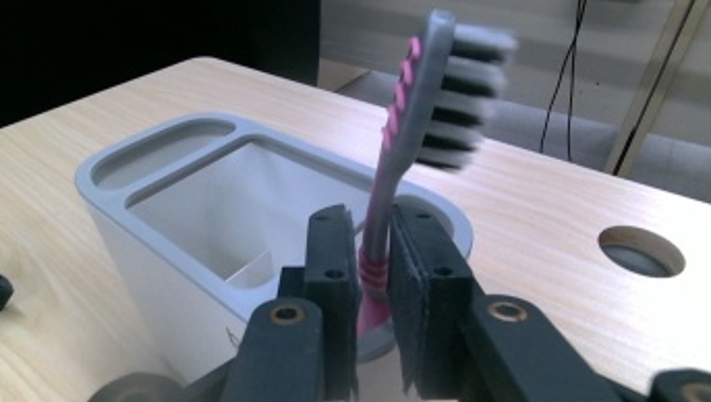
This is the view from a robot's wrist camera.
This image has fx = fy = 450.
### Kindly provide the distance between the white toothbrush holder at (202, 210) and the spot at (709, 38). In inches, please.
The distance is about 54.9 inches.

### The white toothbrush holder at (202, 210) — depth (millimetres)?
Looks like 206 millimetres.

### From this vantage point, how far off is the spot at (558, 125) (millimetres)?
The spot at (558, 125) sits about 1528 millimetres away.

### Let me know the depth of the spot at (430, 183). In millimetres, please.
367 millimetres from the camera.

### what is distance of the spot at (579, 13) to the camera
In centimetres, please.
About 126.2 centimetres.

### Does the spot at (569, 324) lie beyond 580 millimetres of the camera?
No.

